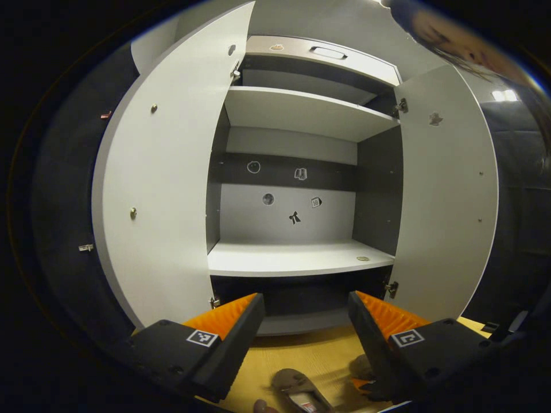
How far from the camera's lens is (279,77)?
0.50m

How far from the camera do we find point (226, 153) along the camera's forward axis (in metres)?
0.64

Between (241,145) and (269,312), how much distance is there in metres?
0.64

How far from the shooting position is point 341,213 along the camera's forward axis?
69.3 centimetres

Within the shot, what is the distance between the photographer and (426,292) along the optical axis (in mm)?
273

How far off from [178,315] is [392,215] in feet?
1.87

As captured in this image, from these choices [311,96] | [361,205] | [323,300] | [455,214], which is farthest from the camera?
[361,205]

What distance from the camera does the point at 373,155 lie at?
573 mm

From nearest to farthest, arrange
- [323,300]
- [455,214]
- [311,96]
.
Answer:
1. [455,214]
2. [311,96]
3. [323,300]

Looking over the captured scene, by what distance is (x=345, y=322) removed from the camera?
38.3cm

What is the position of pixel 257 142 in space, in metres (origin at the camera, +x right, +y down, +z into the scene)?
(-0.075, -0.269, 0.647)

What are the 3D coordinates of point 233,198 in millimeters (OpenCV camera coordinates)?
(-153, -34, 649)

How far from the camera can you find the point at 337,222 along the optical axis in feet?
2.28

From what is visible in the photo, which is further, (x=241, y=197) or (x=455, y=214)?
(x=241, y=197)

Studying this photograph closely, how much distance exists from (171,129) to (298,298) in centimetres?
60.4

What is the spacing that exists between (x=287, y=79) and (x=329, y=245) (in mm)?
699

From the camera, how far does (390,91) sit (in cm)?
42.6

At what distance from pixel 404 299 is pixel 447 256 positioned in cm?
19.2

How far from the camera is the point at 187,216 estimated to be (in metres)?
0.25

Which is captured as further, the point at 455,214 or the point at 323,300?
the point at 323,300

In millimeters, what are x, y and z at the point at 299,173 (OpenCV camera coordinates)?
(88, -140, 668)

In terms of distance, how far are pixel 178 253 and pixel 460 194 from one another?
0.51 metres

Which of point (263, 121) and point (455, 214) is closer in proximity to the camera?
point (455, 214)
